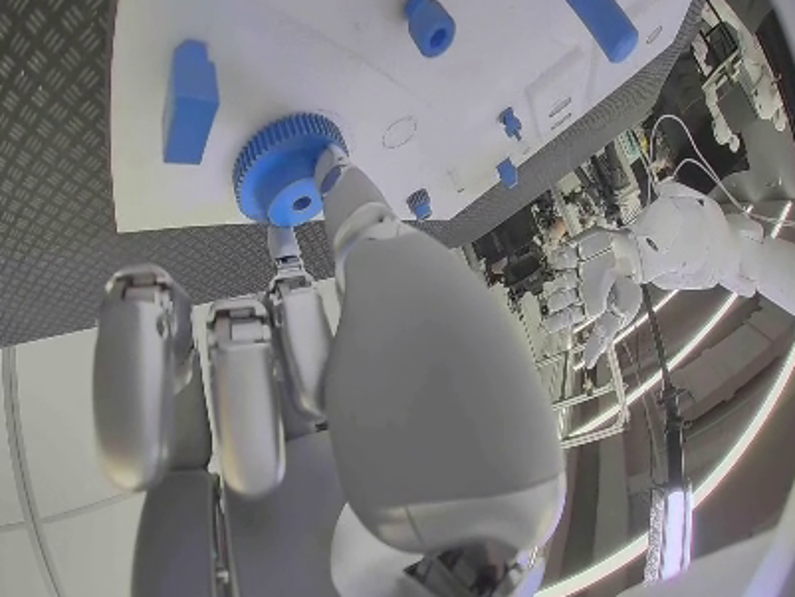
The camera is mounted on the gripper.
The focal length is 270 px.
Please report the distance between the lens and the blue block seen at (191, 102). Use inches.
2.1
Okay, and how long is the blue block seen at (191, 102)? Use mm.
31
